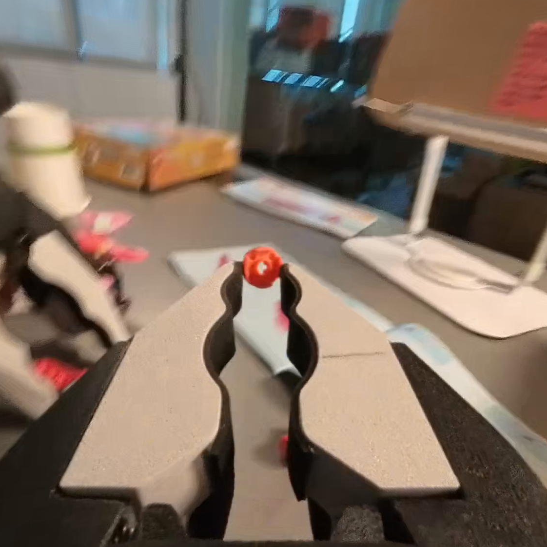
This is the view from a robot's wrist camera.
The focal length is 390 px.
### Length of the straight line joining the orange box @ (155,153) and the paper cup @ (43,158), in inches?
roughly 6.7 inches

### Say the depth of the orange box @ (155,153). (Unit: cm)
roughly 58.5 centimetres

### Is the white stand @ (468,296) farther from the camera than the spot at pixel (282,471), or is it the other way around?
the white stand @ (468,296)

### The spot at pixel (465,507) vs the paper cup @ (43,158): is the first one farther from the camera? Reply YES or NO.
NO

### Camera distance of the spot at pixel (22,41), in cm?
roughly 270.9 centimetres

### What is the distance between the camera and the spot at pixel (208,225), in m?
roughly 0.510 metres

